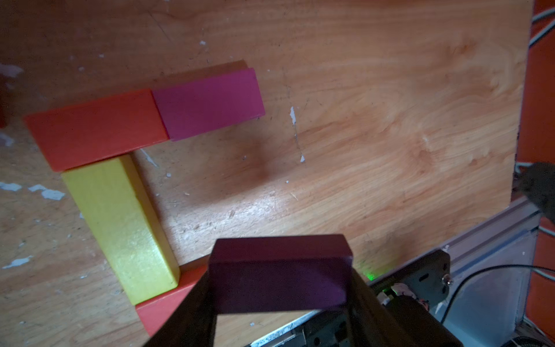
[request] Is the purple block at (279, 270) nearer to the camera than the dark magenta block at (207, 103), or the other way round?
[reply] Pretty sure it's the purple block.
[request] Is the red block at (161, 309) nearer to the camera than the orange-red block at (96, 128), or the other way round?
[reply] Pretty sure it's the orange-red block.
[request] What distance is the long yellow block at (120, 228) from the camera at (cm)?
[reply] The camera is 11.7 centimetres from the long yellow block at (120, 228).
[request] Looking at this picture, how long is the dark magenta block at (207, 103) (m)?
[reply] Looks like 0.060 metres.
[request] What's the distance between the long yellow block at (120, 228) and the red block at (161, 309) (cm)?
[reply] Somewhere around 6.1 centimetres.
